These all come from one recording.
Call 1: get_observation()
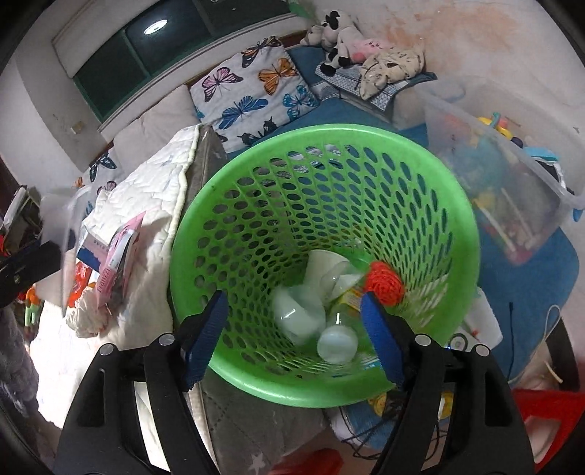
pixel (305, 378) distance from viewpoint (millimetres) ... 126
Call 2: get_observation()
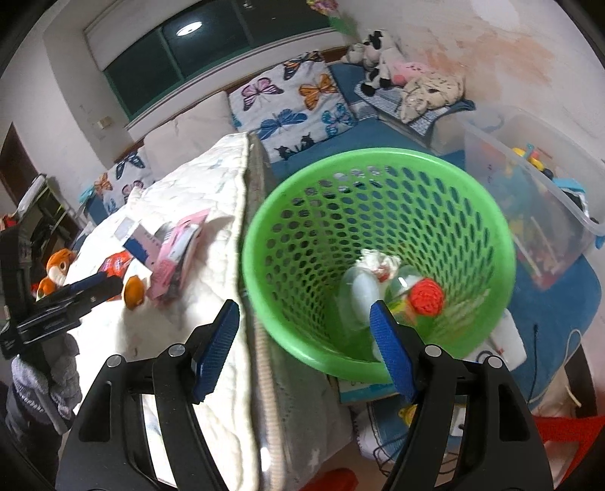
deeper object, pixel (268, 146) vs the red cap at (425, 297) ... pixel (268, 146)
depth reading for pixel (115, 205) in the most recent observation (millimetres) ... 1133
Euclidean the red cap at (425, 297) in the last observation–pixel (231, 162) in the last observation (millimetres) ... 431
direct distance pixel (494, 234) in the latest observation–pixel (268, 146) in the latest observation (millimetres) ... 1094
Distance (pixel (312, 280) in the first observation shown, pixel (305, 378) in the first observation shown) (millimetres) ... 226
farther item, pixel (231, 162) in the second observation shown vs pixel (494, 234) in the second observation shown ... pixel (231, 162) in the second observation shown
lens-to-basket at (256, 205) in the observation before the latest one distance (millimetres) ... 292
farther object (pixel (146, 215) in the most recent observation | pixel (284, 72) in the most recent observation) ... pixel (284, 72) in the most recent observation
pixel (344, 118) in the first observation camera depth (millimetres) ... 888
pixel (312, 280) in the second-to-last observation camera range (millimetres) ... 350
